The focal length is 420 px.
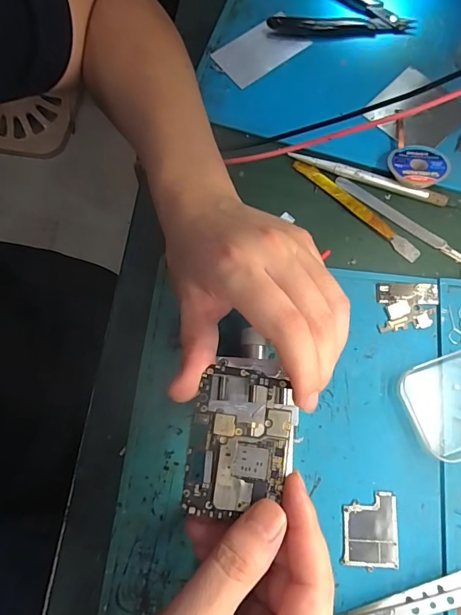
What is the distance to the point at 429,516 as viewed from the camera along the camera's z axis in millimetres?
257

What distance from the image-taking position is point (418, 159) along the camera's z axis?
324 millimetres

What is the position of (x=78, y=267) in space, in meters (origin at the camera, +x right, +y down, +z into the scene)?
(-0.252, -0.066, 0.701)

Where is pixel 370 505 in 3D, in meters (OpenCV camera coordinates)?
(0.090, 0.127, 0.260)

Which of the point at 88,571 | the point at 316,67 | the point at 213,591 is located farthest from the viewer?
the point at 316,67

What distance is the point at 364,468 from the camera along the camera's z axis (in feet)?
0.879

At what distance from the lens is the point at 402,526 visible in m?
0.256

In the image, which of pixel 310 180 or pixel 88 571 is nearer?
pixel 88 571

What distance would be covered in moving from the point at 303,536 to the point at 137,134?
27.1cm

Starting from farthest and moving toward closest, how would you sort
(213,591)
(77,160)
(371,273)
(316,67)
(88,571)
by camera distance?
(77,160) > (316,67) > (371,273) > (88,571) > (213,591)

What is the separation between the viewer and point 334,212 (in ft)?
1.079

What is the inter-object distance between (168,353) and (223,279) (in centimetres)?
11.1

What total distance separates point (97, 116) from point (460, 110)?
3.566ft

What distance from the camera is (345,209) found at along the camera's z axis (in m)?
0.327

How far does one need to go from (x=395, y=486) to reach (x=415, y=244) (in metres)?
0.178

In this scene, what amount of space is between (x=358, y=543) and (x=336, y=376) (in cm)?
10.5

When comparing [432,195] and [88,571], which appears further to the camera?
[432,195]

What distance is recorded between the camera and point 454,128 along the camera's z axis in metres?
0.342

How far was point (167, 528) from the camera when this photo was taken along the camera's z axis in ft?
0.858

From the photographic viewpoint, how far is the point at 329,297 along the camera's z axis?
210 millimetres

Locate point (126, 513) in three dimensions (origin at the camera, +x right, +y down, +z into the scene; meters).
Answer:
(-0.066, 0.132, 0.264)

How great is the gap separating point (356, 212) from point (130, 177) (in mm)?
998

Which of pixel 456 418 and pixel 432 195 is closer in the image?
pixel 456 418
